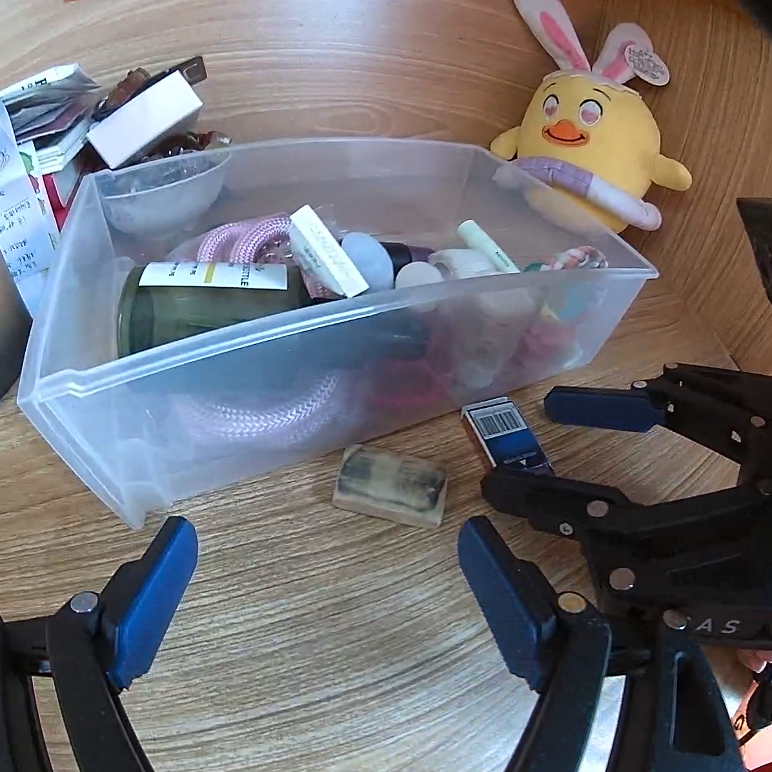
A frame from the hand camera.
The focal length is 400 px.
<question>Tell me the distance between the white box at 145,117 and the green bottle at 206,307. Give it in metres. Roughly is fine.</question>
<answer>They're about 0.19 m apart.</answer>
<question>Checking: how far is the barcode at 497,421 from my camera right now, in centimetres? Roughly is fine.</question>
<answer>I'd estimate 16 cm.</answer>
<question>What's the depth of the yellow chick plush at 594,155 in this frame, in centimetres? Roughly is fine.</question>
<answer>22 cm from the camera.</answer>
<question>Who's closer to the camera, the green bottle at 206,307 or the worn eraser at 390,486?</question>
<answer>Going with the green bottle.</answer>
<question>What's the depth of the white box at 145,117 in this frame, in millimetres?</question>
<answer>Depth: 174 mm.</answer>
